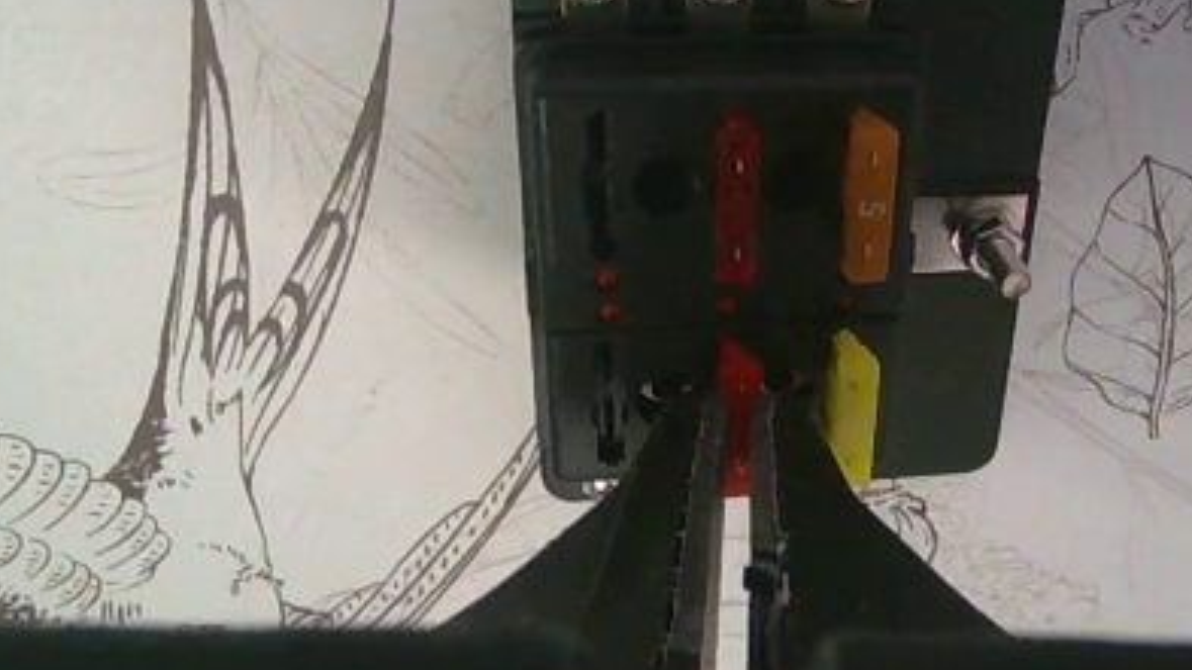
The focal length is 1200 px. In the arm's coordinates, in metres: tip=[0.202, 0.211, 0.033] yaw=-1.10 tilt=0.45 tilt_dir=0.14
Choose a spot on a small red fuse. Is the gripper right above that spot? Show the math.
Small red fuse: at (735, 368)
Spot straight below the gripper: (681, 321)
Offset right in the image ~ 0.004 m
Offset up in the image ~ 0.007 m (measured in the arm's xy plane; from this camera angle, the point appears below the landing spot)
Image right, in the arm's axes = (cos(yaw), sin(yaw)) = (cos(-1.10), sin(-1.10)) = (0.454, -0.891)
Image up, in the arm's axes = (-sin(yaw), cos(yaw)) = (0.891, 0.454)
Move = offset right * image right + offset up * image up = 0.004 * (0.454, -0.891) + 0.007 * (0.891, 0.454) = (0.008, 0.000) m
New position = tip + move = (0.202, 0.211) + (0.008, 0.000) = (0.210, 0.211) m
Distance to move = sqrt(0.008**2 + 0.000**2) = 0.008 m
Lined up (within 0.02 m)? 0.008 < 0.02, so yes
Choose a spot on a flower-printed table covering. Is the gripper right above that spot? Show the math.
Flower-printed table covering: at (77, 1)
Spot straight below the gripper: (681, 321)
Offset right in the image ~ -0.071 m
Offset up in the image ~ 0.050 m
Image right, in the arm's axes = (cos(yaw), sin(yaw)) = (cos(-1.10), sin(-1.10)) = (0.454, -0.891)
Image up, in the arm's axes = (-sin(yaw), cos(yaw)) = (0.891, 0.454)
Move = offset right * image right + offset up * image up = -0.071 * (0.454, -0.891) + 0.050 * (0.891, 0.454) = (0.012, 0.086) m
New position = tip + move = (0.202, 0.211) + (0.012, 0.086) = (0.214, 0.297) m
Distance to move = sqrt(0.012**2 + 0.086**2) = 0.087 m
Lined up (within 0.02 m)? 0.087 >= 0.02, so no
